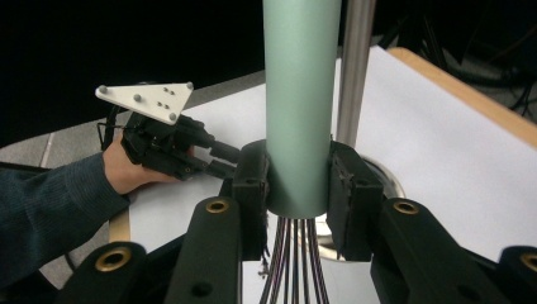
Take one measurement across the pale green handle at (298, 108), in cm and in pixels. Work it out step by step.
Real size ≈ 2.1 cm
Opposite edges: (267, 108), (331, 108)
Apparent size = 331 − 267 = 64 px
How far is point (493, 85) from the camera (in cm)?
131.7
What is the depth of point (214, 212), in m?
0.069
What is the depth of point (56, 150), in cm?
143.8
